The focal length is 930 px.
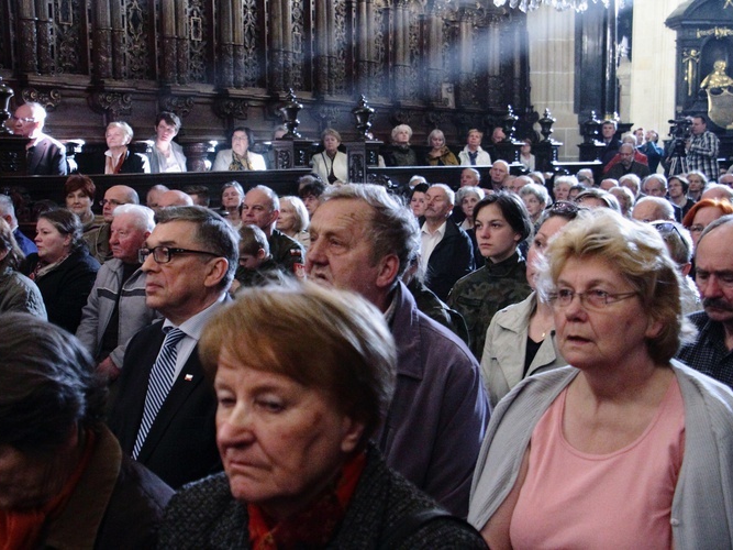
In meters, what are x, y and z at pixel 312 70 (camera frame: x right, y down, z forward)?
(-0.78, -2.96, 13.46)

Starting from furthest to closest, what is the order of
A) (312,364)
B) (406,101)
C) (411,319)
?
(406,101), (411,319), (312,364)

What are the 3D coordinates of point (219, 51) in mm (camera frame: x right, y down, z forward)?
(-1933, -2936, 12160)

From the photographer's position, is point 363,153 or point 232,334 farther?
point 363,153

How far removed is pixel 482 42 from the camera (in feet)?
55.1

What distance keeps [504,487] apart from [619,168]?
39.8ft

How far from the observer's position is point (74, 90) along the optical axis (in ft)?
34.5

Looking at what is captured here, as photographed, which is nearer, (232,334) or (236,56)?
(232,334)

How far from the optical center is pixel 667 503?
6.36 feet

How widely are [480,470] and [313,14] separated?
39.7ft

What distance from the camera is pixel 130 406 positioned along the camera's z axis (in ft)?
9.21

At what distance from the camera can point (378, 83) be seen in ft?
48.1

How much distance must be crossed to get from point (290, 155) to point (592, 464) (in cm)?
846

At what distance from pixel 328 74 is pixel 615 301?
12.0m

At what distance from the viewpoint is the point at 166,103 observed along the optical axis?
11.4m

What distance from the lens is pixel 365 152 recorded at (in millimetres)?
10430

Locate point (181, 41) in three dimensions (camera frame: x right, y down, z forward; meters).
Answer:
(-2.31, -2.93, 11.60)

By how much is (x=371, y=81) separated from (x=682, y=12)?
15921mm

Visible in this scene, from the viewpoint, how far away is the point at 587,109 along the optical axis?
60.2ft

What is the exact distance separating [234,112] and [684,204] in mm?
5776

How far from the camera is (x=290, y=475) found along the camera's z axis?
53.5 inches

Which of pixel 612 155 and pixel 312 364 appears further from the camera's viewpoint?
pixel 612 155

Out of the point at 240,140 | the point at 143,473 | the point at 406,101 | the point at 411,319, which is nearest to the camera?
the point at 143,473
